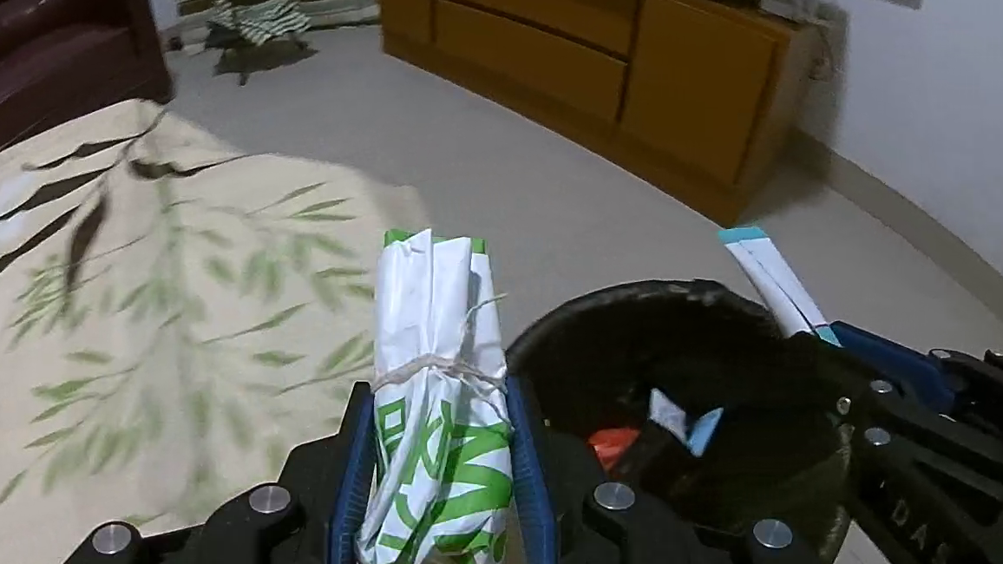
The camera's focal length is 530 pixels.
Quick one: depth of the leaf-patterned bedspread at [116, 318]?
19.9 centimeters from the camera.
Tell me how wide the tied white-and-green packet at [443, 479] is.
About 2.7 centimeters across.
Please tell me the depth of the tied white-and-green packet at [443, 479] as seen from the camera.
It's about 9.5 centimeters away.
